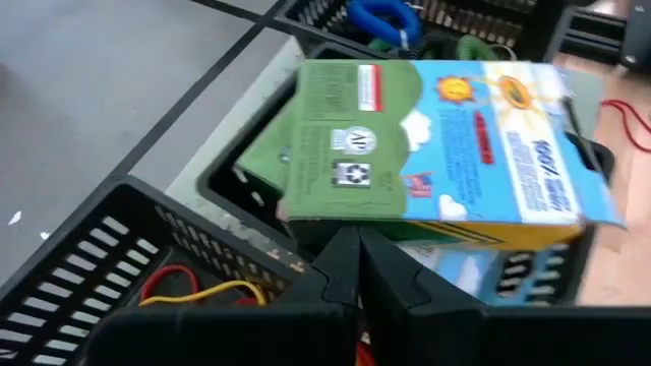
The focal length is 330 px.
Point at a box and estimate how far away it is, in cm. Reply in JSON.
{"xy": [437, 158], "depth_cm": 11.3}
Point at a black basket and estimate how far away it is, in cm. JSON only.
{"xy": [514, 23], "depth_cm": 22.6}
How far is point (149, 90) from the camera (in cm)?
164.4
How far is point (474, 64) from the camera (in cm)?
13.4
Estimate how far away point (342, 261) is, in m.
0.078
